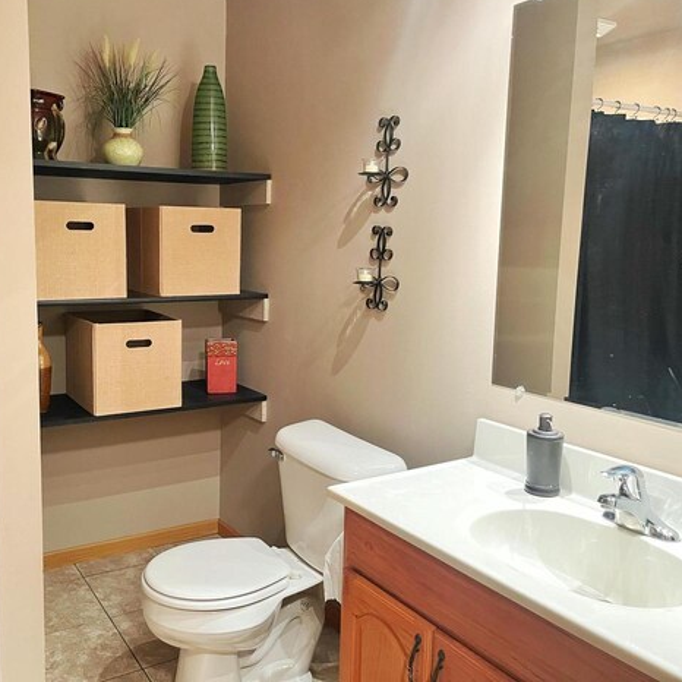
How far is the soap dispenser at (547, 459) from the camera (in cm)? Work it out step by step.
Edges: (546, 412), (543, 497)
Physical size ~ 19.8 cm
Size in pixels = sqrt((546 - 543)**2 + (497 - 412)**2) = 85 px
Focal length ~ 690 px
Depth = focal length * physical size / size in pixels = 690 * 19.8 / 85 = 160.7 cm
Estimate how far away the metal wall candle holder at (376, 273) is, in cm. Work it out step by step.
Edges: (391, 226), (369, 310)
Physical size ~ 28.1 cm
Size in pixels = sqrt((391 - 369)**2 + (310 - 226)**2) = 87 px
Depth = focal length * physical size / size in pixels = 690 * 28.1 / 87 = 222.9 cm
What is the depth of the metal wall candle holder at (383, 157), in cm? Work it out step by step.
Edges: (400, 124), (372, 200)
Physical size ~ 25.9 cm
Size in pixels = sqrt((400 - 372)**2 + (200 - 124)**2) = 81 px
Depth = focal length * physical size / size in pixels = 690 * 25.9 / 81 = 220.6 cm
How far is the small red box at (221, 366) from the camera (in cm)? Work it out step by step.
Edges: (221, 338), (221, 395)
Physical size ~ 24.6 cm
Size in pixels = 395 - 338 = 57 px
Depth = focal length * physical size / size in pixels = 690 * 24.6 / 57 = 297.8 cm
